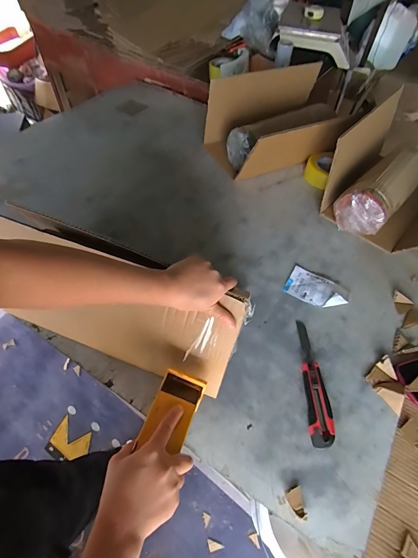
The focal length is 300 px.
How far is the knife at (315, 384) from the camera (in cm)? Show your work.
Edges: (304, 324), (319, 448)
Physical span across the view ~ 22.1 cm
Span in the image = sqrt((319 - 304)**2 + (448 - 324)**2) = 125 px
Depth = focal length * physical span / span in the image = 300 * 22.1 / 125 = 53.0 cm
